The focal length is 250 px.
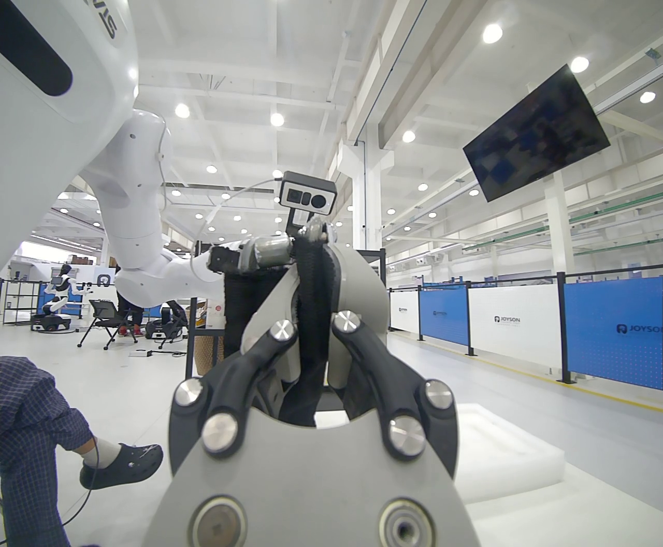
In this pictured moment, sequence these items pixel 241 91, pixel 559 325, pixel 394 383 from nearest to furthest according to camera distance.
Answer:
pixel 394 383
pixel 559 325
pixel 241 91

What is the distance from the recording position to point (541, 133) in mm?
2465

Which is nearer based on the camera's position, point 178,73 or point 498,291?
point 498,291

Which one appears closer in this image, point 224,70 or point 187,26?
point 187,26

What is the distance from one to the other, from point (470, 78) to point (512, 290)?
291.5 centimetres

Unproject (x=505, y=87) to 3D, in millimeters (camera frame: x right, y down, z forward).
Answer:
(2630, -2506, 3215)

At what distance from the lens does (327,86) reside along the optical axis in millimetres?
3835

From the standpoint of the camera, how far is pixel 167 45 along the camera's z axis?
3.193 metres

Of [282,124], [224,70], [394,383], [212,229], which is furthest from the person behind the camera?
[212,229]

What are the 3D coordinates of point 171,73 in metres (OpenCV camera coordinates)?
(-2.239, -2.914, 3.595)

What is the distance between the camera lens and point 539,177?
2.641 metres

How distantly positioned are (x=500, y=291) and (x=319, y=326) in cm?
385.2

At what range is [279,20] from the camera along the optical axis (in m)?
2.975

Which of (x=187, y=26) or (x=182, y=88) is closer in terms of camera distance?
(x=187, y=26)

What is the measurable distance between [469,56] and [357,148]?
1.977m

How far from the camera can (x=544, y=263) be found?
3.984 m

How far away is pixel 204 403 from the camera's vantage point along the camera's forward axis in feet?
0.222

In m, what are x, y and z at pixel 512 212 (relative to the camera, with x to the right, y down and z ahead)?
(3.732, -1.029, 4.596)

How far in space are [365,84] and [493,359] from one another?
4.360 m

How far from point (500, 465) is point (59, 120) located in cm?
61.3

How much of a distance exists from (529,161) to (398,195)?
3249 millimetres

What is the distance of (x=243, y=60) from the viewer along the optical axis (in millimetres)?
3423

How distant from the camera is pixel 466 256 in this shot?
5.348 metres
